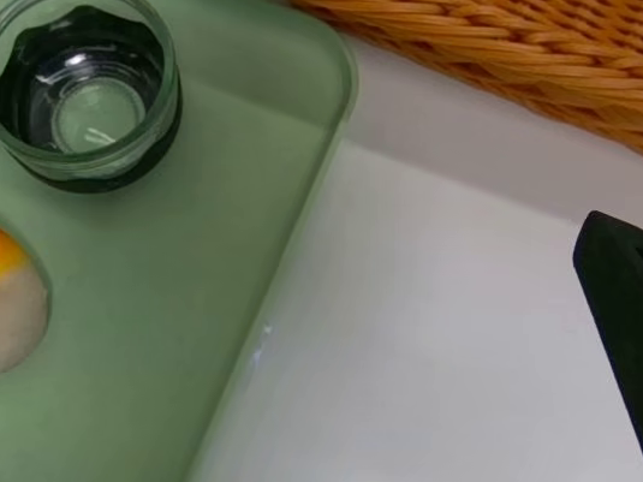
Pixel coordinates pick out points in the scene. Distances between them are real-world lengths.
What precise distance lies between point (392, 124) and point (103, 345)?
153mm

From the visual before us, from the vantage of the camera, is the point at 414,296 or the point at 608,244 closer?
the point at 608,244

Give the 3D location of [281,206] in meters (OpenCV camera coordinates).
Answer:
(-0.018, -0.014, 0.327)

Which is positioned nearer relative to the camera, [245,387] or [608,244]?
[608,244]

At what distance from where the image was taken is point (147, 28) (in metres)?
0.297

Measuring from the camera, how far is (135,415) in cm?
29.8

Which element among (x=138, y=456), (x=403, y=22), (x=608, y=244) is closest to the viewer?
(x=608, y=244)

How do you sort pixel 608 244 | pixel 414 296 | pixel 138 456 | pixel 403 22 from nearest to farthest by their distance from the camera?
pixel 608 244 → pixel 403 22 → pixel 138 456 → pixel 414 296

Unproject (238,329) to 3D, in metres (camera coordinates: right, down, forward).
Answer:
(-0.034, 0.036, 0.311)

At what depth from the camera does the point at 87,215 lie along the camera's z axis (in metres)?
0.320

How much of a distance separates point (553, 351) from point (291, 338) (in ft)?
0.337

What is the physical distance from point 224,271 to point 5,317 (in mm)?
89

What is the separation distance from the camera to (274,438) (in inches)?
11.87

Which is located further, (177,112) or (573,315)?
(573,315)

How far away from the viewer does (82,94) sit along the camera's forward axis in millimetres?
330

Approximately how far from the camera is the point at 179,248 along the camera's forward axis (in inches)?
12.54

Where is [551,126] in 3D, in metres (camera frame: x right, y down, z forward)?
(0.095, -0.048, 0.348)

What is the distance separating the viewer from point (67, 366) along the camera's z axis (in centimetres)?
30.1

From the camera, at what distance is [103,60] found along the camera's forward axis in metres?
0.320

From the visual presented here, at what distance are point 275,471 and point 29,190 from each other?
0.510 ft

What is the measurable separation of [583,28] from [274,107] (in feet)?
0.433

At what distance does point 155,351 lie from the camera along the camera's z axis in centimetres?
30.6
